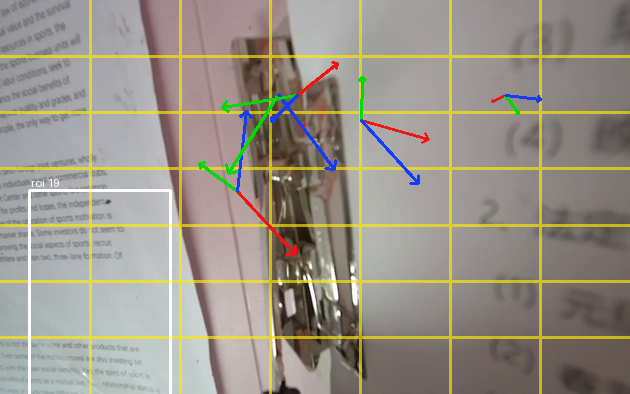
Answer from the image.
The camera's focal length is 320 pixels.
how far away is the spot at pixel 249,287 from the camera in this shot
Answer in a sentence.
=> The depth is 11.7 centimetres.
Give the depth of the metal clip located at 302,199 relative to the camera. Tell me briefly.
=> Somewhere near 8.5 centimetres.
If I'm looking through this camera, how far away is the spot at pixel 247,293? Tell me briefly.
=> Maybe 11.8 centimetres.
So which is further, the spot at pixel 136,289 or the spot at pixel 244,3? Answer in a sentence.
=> I'd go with the spot at pixel 136,289.
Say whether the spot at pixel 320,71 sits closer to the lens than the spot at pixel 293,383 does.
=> yep
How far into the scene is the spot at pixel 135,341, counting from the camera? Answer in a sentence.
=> Its depth is about 13.0 centimetres.
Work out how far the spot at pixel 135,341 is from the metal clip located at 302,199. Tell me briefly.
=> Around 10.8 centimetres.
